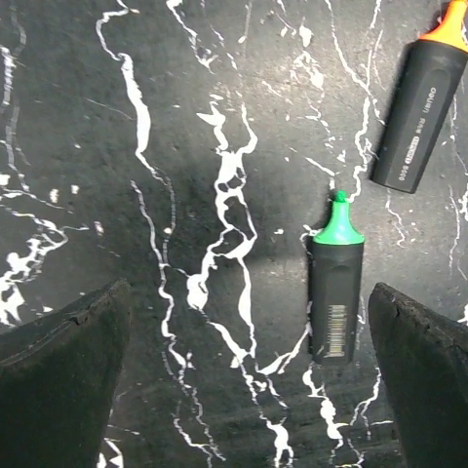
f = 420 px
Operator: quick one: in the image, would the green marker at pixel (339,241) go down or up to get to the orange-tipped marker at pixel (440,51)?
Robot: up
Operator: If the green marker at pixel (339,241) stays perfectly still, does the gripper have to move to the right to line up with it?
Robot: Yes
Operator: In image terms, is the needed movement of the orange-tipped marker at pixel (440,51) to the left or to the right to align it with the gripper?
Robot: left
